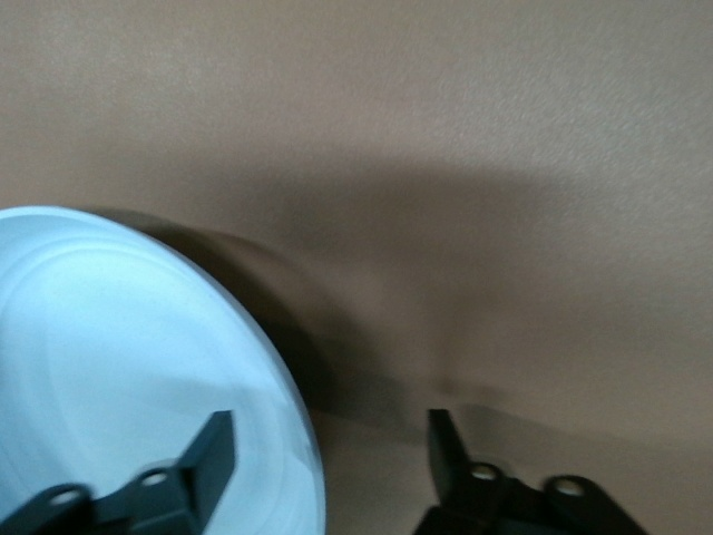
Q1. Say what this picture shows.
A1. A close-up from a gripper's camera shows two black fingers above a brownish surface, with a round, pale bluish-white dish at the left.

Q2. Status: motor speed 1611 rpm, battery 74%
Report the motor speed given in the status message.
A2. 1611 rpm

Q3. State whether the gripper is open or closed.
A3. The gripper is open, with a gap between its two fingers.

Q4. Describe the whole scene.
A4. A pale bluish-white round dish is partly in view at the lower left, resting on a plain brownish surface. Two black gripper fingers reach in from the bottom edge, one in front of the dish and the other to its right. Soft, dark shadows fall across the surface beside the dish.

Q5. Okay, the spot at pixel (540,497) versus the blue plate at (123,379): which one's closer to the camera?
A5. spot at pixel (540,497)

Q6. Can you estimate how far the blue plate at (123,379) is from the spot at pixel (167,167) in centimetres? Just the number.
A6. 9.9

